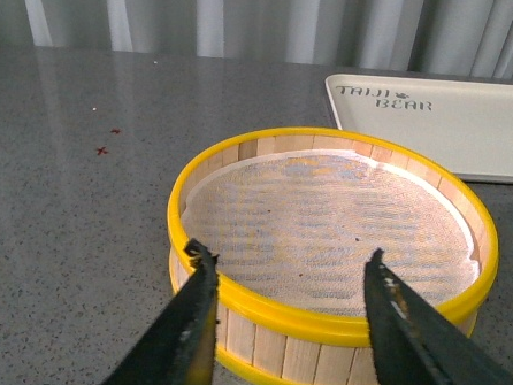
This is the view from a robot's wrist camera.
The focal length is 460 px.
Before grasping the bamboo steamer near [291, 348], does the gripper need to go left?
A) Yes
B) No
B
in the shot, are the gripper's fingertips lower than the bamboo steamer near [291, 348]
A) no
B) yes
A
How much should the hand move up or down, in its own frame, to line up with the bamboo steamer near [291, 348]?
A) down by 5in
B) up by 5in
A
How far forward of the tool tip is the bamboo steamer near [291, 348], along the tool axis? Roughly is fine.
3in.
